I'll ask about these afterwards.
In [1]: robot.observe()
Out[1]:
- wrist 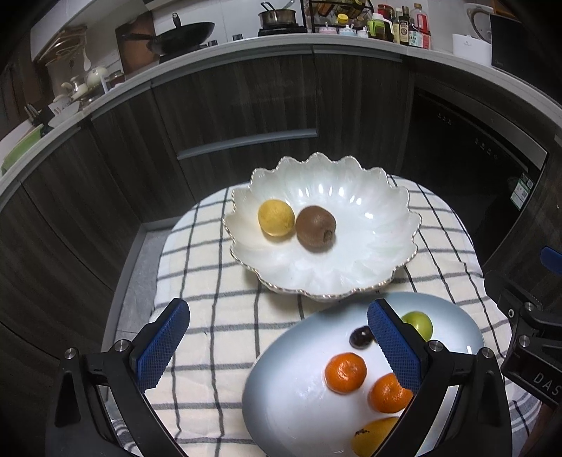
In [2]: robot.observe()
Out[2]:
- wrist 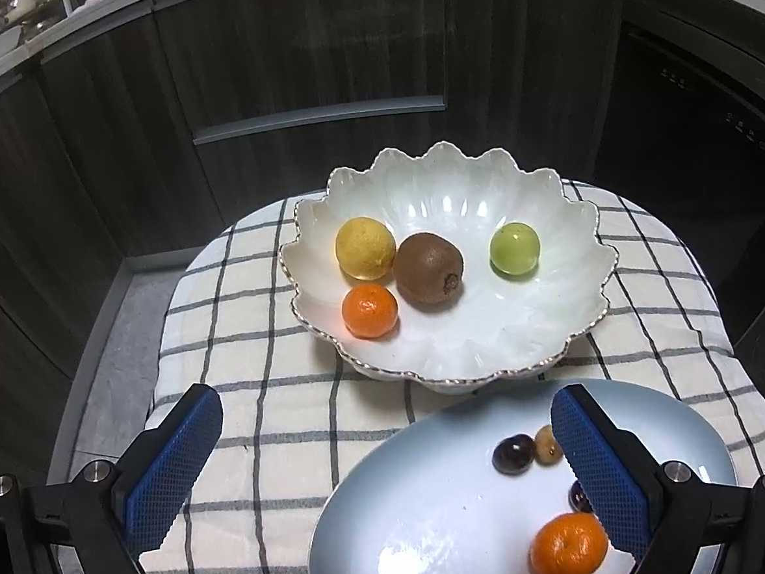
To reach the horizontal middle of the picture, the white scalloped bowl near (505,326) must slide left.
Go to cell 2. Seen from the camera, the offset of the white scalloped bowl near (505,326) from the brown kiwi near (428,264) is 68 mm right, 53 mm down and 6 mm forward.
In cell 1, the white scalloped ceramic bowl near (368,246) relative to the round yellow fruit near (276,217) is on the right.
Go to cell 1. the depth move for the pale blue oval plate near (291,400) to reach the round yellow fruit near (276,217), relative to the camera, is farther
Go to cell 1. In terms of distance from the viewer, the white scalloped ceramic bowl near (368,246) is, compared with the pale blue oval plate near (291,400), farther.
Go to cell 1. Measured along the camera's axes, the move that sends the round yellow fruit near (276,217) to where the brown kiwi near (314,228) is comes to 54 mm right, 17 mm down and 19 mm back.
